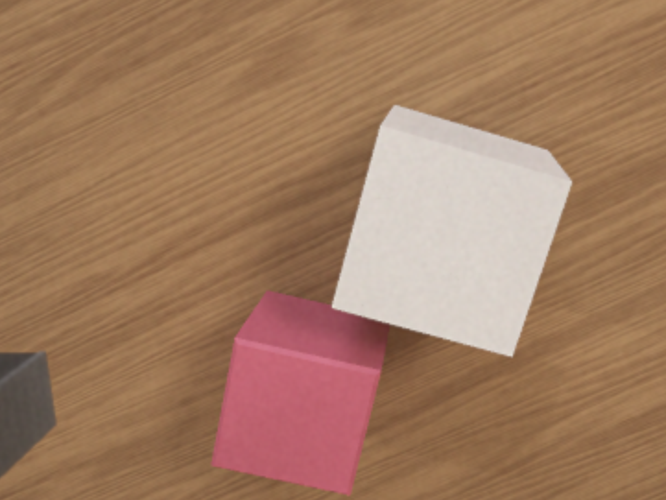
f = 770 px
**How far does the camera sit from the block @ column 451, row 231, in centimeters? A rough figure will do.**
That's 21 centimeters.

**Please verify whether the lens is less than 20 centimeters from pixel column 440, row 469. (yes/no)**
No.

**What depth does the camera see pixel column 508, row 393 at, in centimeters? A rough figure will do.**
Close to 28 centimeters.

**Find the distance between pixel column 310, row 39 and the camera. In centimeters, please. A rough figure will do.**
Roughly 25 centimeters.

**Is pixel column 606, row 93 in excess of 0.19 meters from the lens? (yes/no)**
Yes.

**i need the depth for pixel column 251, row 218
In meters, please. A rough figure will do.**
About 0.27 meters.

